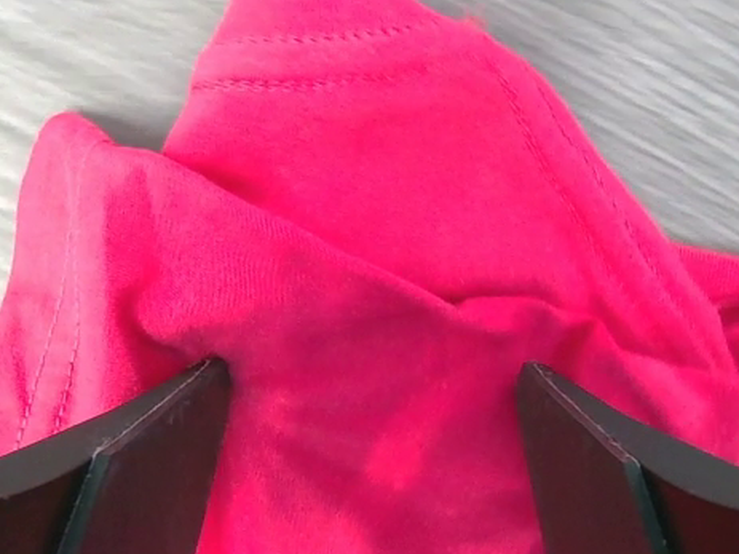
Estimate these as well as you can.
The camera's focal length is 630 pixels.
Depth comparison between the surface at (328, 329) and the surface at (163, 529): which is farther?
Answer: surface at (328, 329)
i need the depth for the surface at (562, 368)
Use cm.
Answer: 14.4
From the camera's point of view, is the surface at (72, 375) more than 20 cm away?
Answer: no
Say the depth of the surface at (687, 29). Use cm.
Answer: 14.1
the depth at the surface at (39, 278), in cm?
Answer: 13.9
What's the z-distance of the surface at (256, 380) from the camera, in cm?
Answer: 14.0
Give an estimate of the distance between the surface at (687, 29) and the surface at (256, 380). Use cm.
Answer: 12.6
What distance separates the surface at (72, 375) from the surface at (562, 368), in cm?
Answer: 10.9
